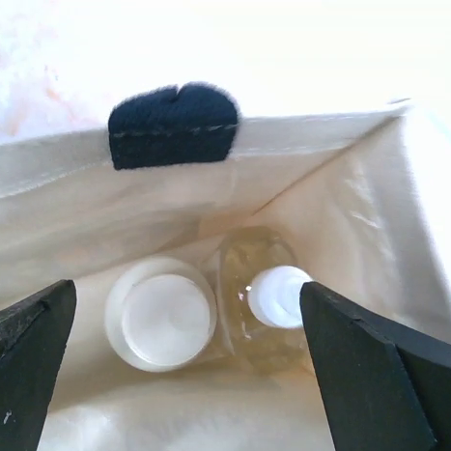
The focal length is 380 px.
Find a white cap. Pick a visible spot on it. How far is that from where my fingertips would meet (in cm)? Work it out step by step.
Where the fingertips would meet: pixel (188, 286), depth ~ 14.9 cm
White cap: pixel (273, 296), depth ~ 17.5 cm
Forward = object depth - fingertip depth = 17.5 - 14.9 = 2.6 cm
Right of the fingertips ~ 3.9 cm
Down from the fingertips ~ 0.8 cm
Straight-line distance = sqrt(forward**2 + right**2 + down**2) = sqrt(2.6**2 + 3.9**2 + 0.8**2) = 4.8 cm
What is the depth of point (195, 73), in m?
0.397
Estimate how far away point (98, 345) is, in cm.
32.7
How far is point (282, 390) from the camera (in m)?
0.192
